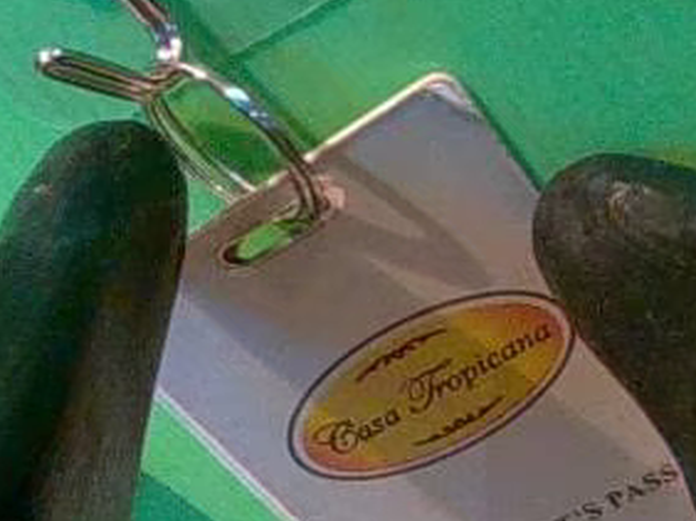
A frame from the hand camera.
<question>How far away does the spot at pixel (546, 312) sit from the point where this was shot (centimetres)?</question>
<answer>12.5</answer>
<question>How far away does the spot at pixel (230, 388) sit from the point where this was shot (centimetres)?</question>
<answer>14.1</answer>
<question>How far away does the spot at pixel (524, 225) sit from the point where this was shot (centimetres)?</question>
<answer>11.8</answer>
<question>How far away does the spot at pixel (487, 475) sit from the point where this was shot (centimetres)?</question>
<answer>14.3</answer>
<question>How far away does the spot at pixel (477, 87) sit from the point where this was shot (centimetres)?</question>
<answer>10.7</answer>
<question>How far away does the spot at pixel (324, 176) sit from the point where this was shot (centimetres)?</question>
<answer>11.7</answer>
